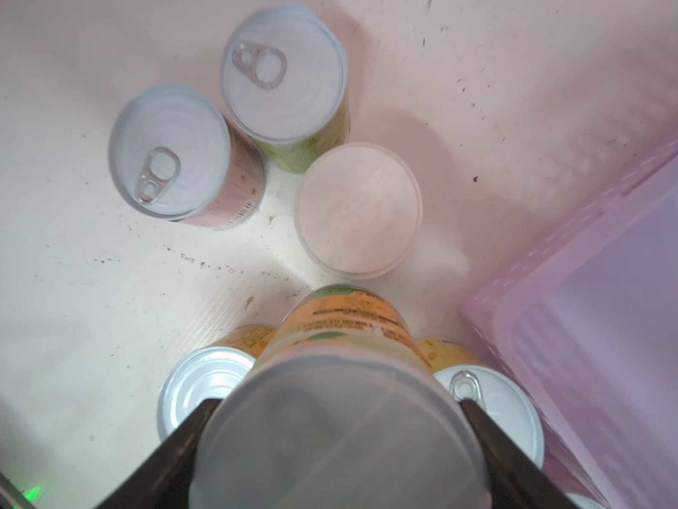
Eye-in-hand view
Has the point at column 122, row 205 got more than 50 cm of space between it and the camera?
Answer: No.
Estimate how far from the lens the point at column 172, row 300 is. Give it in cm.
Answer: 23.1 cm.
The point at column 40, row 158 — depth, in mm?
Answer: 244 mm.
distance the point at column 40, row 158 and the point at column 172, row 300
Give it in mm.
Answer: 162 mm.
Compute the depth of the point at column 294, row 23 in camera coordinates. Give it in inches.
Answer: 6.6 in.
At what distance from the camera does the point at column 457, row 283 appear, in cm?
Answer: 21.3 cm.
